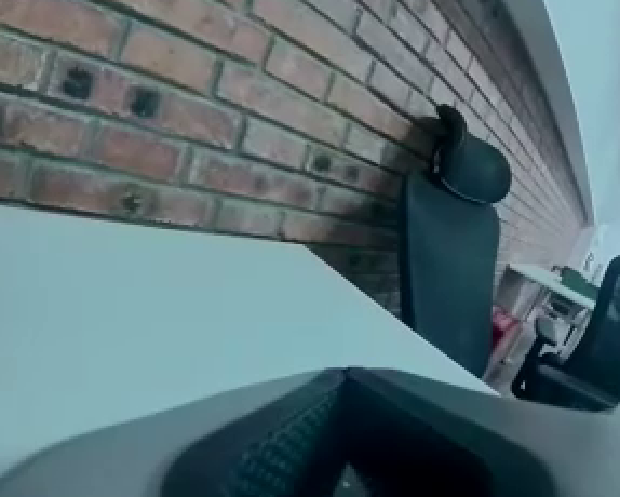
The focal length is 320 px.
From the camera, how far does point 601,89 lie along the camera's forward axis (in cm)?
95.1

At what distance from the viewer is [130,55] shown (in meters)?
0.303

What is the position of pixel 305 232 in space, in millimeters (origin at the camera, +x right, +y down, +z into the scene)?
(-8, -29, 580)

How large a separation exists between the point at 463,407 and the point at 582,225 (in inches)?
167.91

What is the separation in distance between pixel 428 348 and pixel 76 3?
0.554m

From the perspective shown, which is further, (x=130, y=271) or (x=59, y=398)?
(x=130, y=271)

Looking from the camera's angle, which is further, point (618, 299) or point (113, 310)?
point (618, 299)

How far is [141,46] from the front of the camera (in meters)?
0.305

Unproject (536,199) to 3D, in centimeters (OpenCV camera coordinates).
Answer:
(114.9, -23.0, 142.2)

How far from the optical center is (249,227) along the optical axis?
505 mm

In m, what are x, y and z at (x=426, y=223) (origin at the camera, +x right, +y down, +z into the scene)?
(0.193, -0.040, 0.518)

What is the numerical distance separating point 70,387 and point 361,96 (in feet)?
1.780

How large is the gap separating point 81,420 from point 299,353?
0.181 metres

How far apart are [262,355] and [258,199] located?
279mm

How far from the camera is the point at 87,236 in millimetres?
321

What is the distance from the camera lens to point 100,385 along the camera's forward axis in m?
0.177

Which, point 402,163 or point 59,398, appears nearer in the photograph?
point 59,398

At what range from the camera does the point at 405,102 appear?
0.583 metres

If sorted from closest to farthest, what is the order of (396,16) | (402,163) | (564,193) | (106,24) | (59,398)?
(59,398) → (106,24) → (396,16) → (402,163) → (564,193)

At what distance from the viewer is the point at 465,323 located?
2.085 ft

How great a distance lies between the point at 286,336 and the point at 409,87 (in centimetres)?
52.2

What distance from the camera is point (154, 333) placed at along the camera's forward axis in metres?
0.242

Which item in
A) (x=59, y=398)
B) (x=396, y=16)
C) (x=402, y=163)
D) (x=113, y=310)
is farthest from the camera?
(x=402, y=163)
